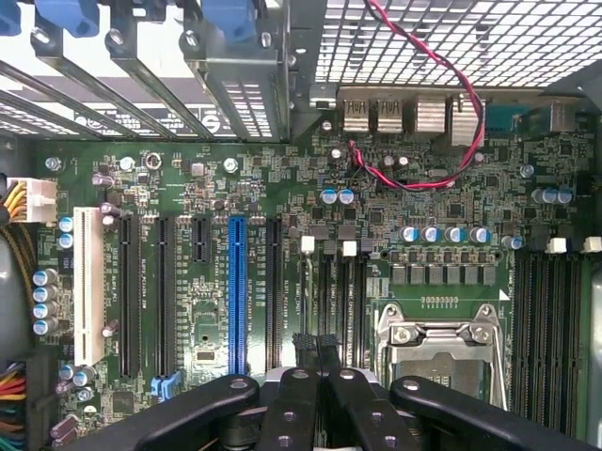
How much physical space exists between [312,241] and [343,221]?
0.091 feet

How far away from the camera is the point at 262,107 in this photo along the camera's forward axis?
14.3 cm

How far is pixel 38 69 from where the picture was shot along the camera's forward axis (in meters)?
0.11

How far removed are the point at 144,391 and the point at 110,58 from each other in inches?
7.14

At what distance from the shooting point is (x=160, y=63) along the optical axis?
10.8cm

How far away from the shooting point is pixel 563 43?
0.426 ft

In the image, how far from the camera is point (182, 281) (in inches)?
8.28

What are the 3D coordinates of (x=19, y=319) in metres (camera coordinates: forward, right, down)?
(0.200, -0.154, 0.049)

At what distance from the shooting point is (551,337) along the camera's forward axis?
0.21 meters

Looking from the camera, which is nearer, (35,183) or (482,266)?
(35,183)

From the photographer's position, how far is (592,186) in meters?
0.21

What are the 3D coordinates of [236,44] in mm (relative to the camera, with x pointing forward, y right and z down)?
(99, -17, -50)

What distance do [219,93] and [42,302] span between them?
16.2 cm

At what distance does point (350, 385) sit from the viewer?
10.2cm

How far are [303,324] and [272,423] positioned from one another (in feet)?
0.43

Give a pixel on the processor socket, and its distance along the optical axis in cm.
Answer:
(442, 343), 20.6 cm

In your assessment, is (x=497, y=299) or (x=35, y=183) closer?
(x=35, y=183)

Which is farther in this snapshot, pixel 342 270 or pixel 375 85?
pixel 342 270
